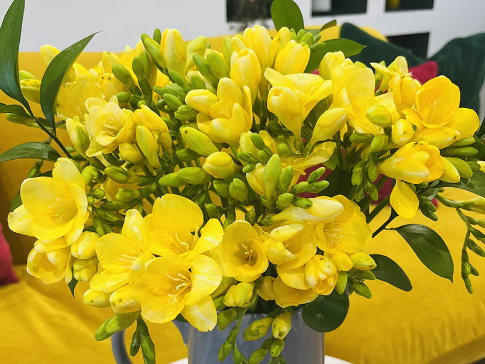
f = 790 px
What does the freesia bud seen at (246, 71) measure lengthwise? A rough figure will do. Tell me briefly. Best guess, 4 cm.
width of the yellow freesia flower seen at (179, 291)? A rough figure will do. Tell me briefly. 6 cm or so.
Checking: how far is the freesia bud seen at (246, 71) from my camera right now? A rough figure will do. Tell me briefly. Maybe 63 cm.
How far apart, point to point, are the green leaf seen at (9, 51) and the dark green velvet cushion seen at (447, 59)? A rough figure will do. Tell me briefly. It comes to 144 cm.
From the yellow freesia flower seen at (179, 291), how far is the freesia bud seen at (246, 71)? A rough figure will do. Tell me briefly. Around 18 cm, point to point.
Does the freesia bud seen at (246, 71) measure wider than 6 cm across? True or false? False.
Who's closer to the camera, the green leaf seen at (9, 51) or the dark green velvet cushion seen at (447, 59)? Tell me briefly. the green leaf
